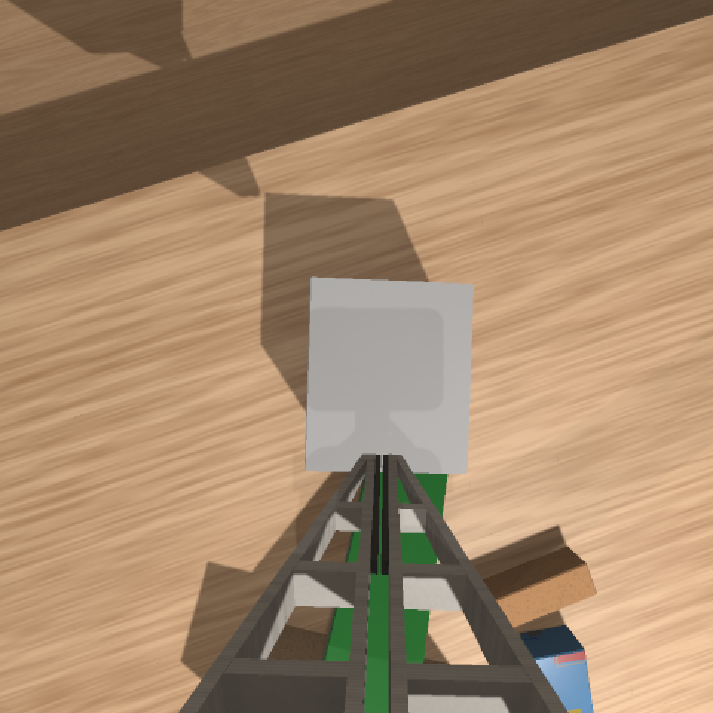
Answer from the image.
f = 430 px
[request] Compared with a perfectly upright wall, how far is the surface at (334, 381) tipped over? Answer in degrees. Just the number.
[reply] 90
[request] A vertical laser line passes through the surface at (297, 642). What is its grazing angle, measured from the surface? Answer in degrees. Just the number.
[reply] 0
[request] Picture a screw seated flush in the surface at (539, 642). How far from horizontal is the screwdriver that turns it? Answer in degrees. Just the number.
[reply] 0
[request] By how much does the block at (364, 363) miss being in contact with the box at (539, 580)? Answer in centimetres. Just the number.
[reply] 10.5
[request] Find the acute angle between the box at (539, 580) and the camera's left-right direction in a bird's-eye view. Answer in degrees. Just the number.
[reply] 20
